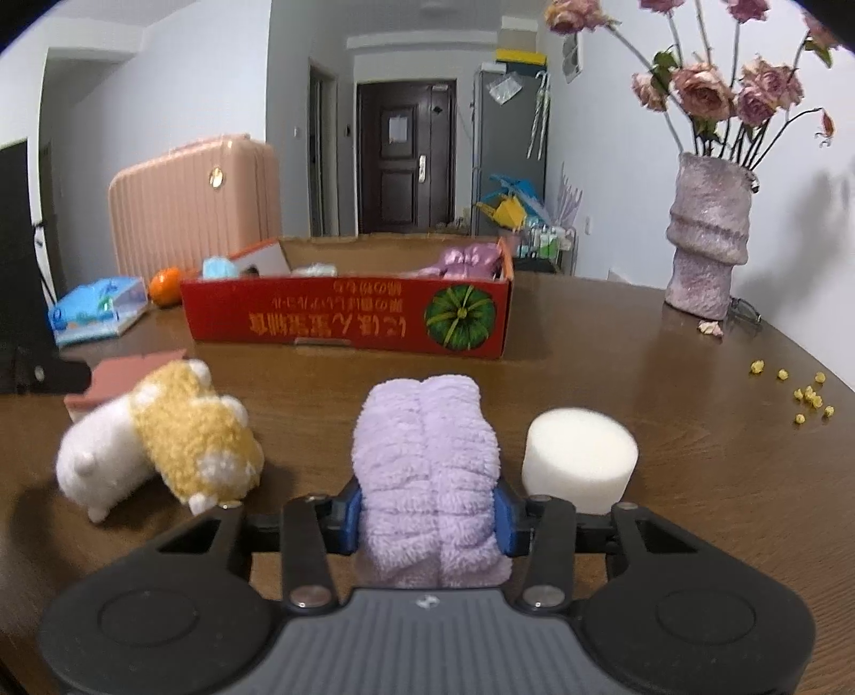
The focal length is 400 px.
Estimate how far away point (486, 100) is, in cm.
237.7
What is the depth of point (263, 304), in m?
0.342
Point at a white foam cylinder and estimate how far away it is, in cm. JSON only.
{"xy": [580, 457], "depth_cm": 18.3}
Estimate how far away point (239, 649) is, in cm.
4.0
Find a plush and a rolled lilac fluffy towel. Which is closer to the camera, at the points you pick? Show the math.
Plush: at (161, 439), depth ≈ 16.5 cm
Rolled lilac fluffy towel: at (428, 471), depth ≈ 12.0 cm
Compare the depths: 12.0 < 16.5
Closer: rolled lilac fluffy towel
